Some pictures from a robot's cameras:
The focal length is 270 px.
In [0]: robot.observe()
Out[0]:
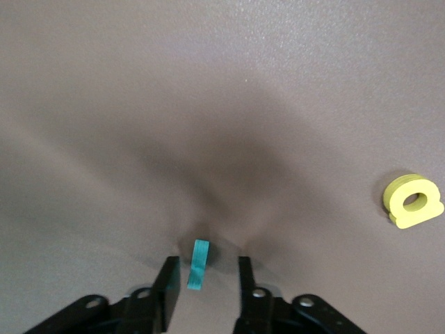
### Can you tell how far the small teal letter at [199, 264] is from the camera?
around 149 mm

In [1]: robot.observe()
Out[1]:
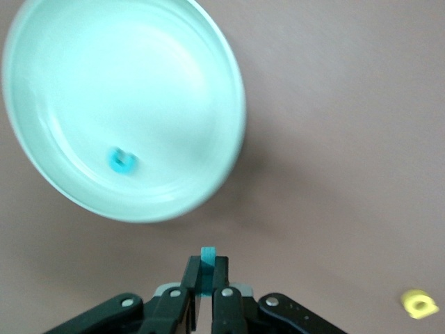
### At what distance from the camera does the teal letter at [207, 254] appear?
around 154 mm

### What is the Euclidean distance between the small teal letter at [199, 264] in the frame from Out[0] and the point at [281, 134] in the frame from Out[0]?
around 83 mm

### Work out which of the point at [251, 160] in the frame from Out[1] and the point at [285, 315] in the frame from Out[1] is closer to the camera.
the point at [285, 315] in the frame from Out[1]

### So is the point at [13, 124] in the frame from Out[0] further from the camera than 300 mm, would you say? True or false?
false

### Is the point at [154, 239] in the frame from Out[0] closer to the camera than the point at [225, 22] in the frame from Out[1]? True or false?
true

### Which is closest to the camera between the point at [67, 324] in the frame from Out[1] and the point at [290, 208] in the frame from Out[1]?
the point at [67, 324] in the frame from Out[1]

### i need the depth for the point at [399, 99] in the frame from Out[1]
around 214 mm

